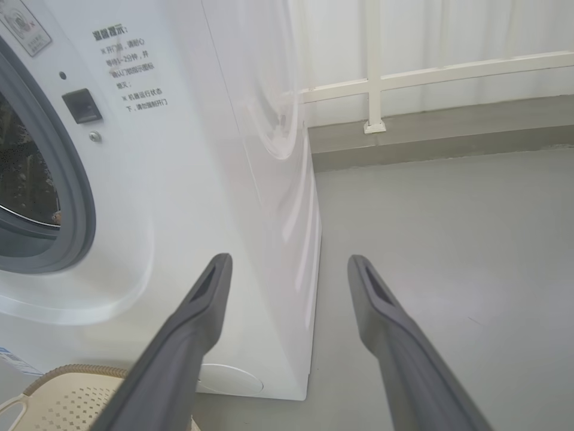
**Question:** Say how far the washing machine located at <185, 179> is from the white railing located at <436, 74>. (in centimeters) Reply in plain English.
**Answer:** From the washing machine located at <185, 179> to the white railing located at <436, 74> it is 88.2 centimeters.

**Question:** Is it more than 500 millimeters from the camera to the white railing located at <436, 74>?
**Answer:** Yes

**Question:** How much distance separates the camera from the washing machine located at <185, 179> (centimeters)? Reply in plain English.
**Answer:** From the viewpoint of this photo, the washing machine located at <185, 179> is 20.0 centimeters away.

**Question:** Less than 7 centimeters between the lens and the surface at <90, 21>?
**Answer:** No

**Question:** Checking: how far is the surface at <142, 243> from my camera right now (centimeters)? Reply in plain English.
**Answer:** The surface at <142, 243> is at a depth of 26.4 centimeters.

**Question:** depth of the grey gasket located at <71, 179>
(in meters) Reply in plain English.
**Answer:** The grey gasket located at <71, 179> lies at roughly 0.237 meters from the camera.

